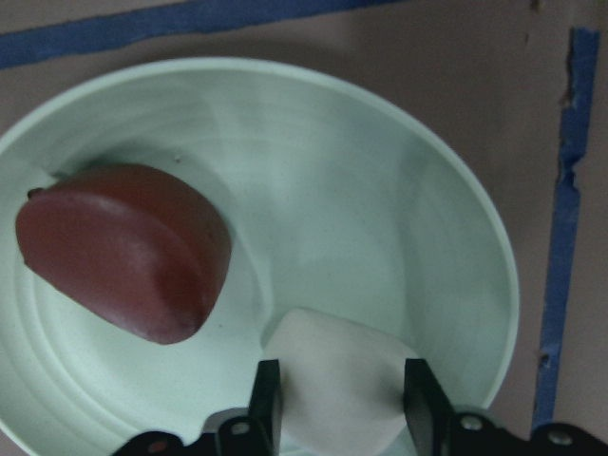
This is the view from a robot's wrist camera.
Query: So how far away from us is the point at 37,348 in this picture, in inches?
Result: About 6.9 inches
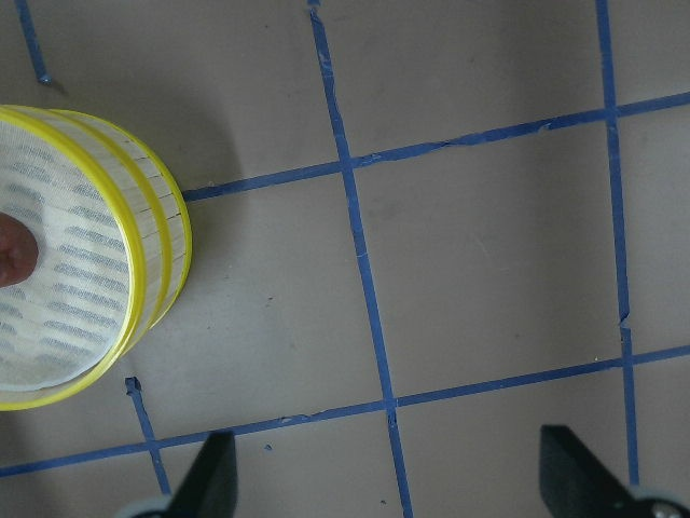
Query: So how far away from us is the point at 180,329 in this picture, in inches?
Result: About 19.2 inches
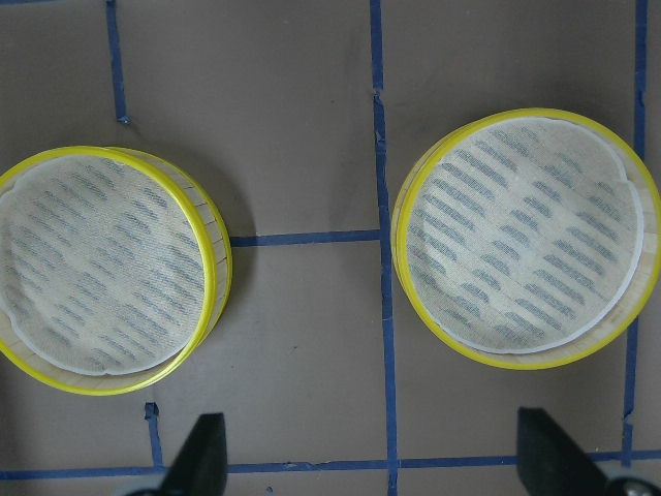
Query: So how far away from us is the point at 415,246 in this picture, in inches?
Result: About 17.3 inches
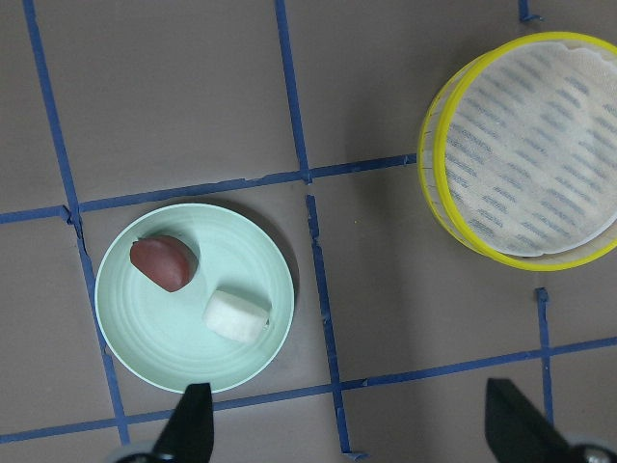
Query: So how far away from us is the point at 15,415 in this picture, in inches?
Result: About 19.6 inches
